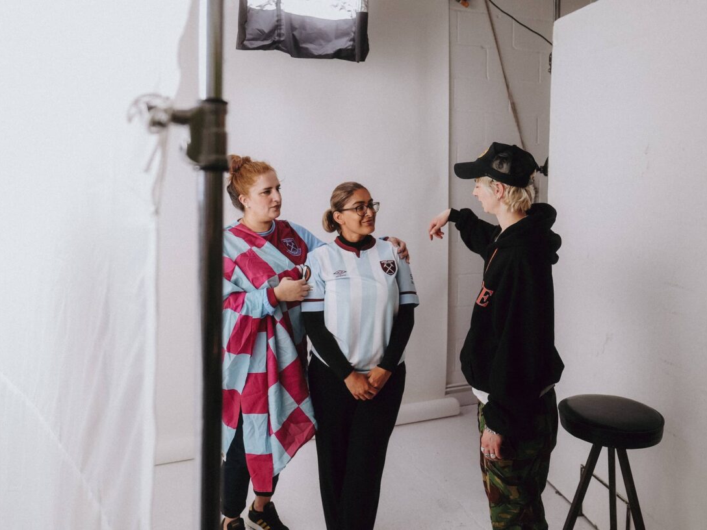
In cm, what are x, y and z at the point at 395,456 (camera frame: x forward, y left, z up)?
(285, -22, -98)

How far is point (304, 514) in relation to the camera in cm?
236

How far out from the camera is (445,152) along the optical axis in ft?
10.5

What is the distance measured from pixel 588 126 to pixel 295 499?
6.57 feet

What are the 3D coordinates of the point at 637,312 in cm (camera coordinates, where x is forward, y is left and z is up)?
(195, -100, -17)

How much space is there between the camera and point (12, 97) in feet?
1.92

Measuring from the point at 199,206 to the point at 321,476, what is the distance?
154 cm

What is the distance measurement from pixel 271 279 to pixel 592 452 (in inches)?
45.3

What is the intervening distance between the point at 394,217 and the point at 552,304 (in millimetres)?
1603

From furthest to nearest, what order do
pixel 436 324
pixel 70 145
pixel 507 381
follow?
pixel 436 324 → pixel 507 381 → pixel 70 145

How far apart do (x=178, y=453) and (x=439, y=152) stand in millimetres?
2133

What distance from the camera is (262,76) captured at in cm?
278

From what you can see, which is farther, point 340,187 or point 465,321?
point 465,321

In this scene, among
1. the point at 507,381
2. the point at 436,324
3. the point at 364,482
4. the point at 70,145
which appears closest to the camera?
the point at 70,145

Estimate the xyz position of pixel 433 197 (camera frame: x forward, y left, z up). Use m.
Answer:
(3.21, -0.46, 0.39)

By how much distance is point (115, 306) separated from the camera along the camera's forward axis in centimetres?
55

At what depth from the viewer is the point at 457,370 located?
344cm

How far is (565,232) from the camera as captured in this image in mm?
2309

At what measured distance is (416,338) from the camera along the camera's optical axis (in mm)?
3262

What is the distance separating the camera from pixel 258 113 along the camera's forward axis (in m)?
2.79

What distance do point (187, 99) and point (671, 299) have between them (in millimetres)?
2092

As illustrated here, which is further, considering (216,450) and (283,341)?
(283,341)
